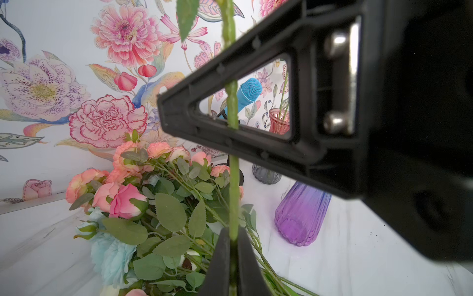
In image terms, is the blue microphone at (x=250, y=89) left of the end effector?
no
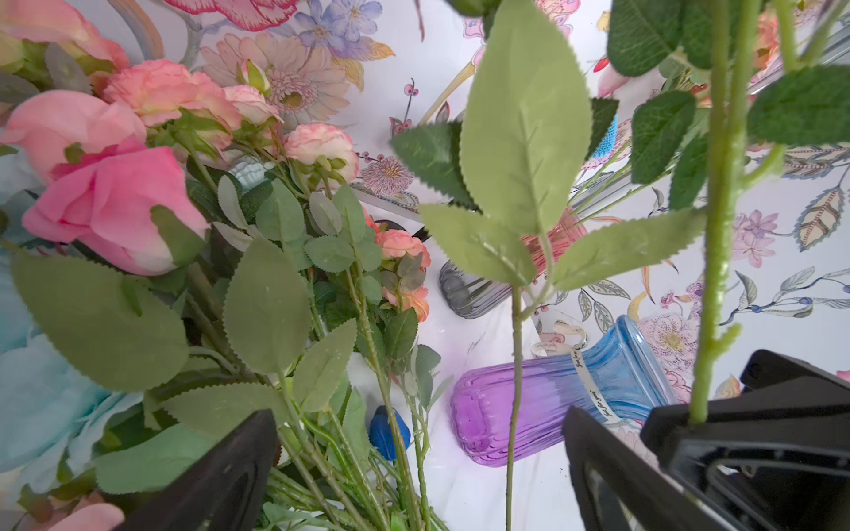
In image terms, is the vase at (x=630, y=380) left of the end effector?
no
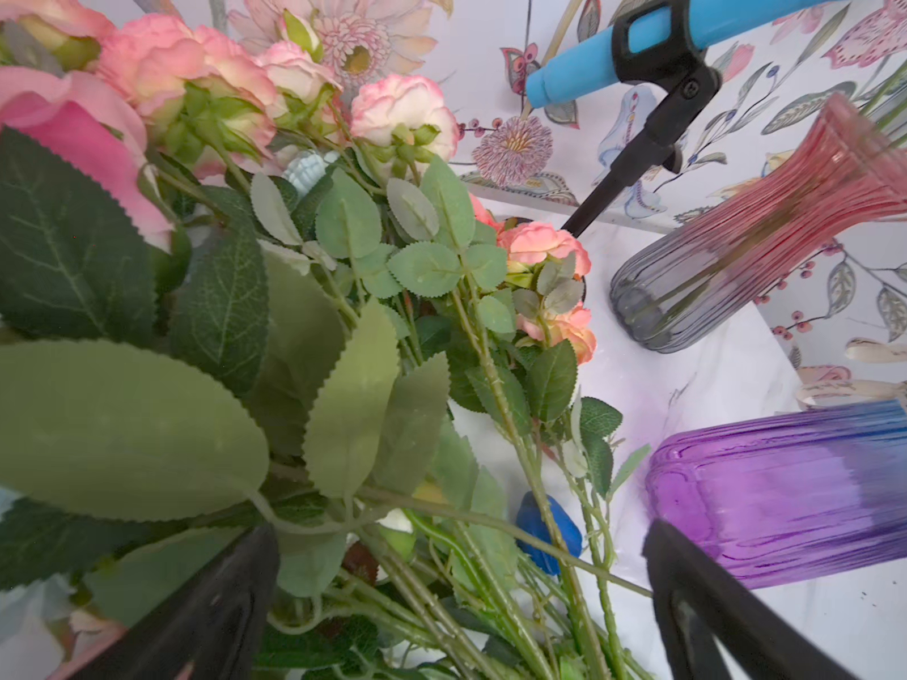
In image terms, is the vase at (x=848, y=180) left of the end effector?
no
